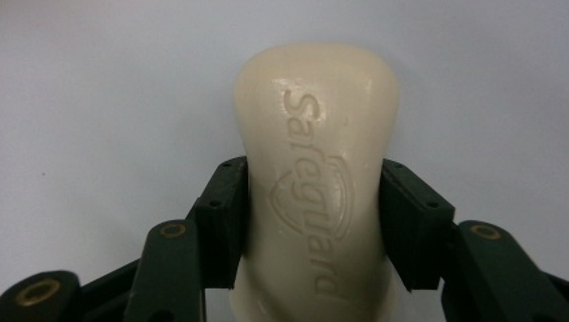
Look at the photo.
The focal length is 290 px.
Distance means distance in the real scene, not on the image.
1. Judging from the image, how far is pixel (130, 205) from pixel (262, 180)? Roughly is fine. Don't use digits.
Six centimetres
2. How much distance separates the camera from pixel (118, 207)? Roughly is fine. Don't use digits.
Eleven centimetres
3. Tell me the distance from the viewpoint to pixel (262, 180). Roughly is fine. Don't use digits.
Seven centimetres
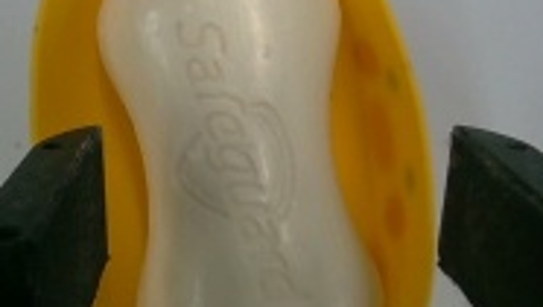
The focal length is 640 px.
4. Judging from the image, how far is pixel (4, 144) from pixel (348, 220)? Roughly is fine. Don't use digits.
Nine centimetres
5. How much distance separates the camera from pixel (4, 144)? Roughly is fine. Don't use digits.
Seventeen centimetres
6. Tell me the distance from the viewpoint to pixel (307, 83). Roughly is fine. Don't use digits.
Fourteen centimetres
